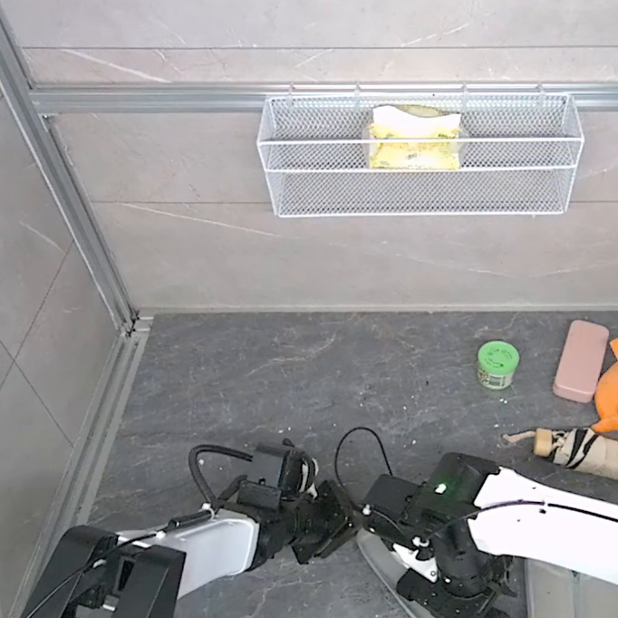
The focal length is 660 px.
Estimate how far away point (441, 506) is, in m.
0.576
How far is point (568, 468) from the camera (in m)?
0.993
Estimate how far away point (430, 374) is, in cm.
114.4
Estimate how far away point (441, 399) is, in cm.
111.2
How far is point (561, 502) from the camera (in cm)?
54.4
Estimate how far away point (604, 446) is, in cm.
99.5
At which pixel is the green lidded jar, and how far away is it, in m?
(498, 360), 1.102 m
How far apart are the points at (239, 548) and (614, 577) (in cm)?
36.4
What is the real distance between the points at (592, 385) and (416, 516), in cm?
58.9
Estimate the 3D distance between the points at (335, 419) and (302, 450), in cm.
29.6
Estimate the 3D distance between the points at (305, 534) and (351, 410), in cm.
31.6
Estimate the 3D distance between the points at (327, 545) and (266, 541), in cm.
16.3
